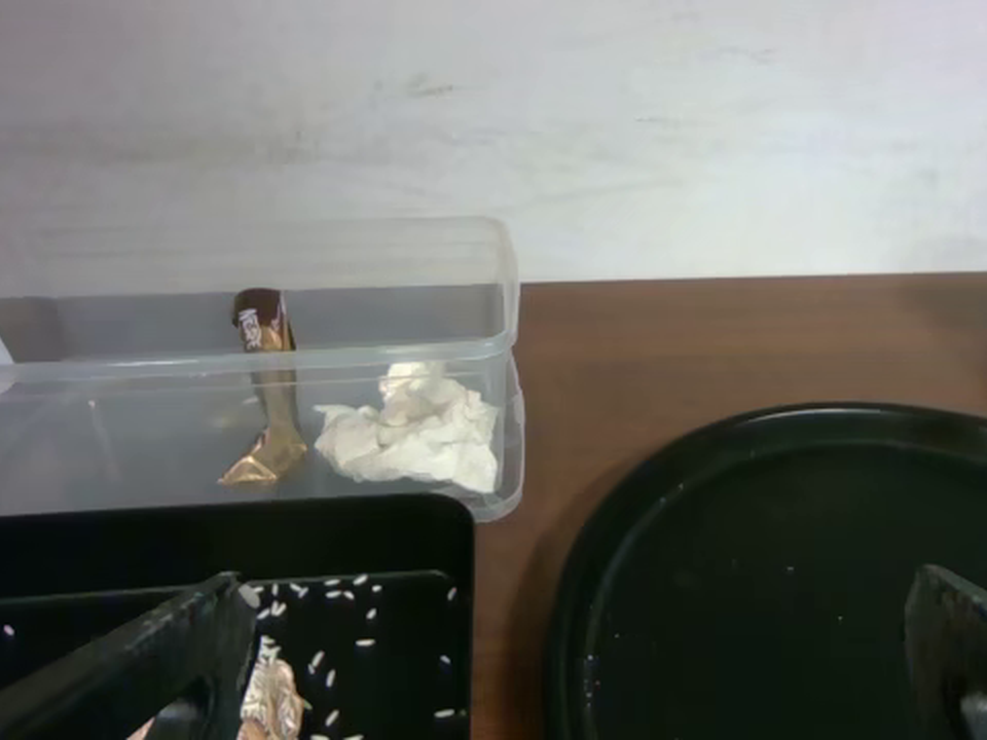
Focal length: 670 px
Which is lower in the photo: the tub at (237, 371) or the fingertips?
The fingertips

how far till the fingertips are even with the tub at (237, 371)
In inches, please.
Roughly 7.2 inches

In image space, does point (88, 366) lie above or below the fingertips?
Above

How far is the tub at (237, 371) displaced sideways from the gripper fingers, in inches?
5.8 inches left

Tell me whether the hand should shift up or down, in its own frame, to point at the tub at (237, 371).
Down

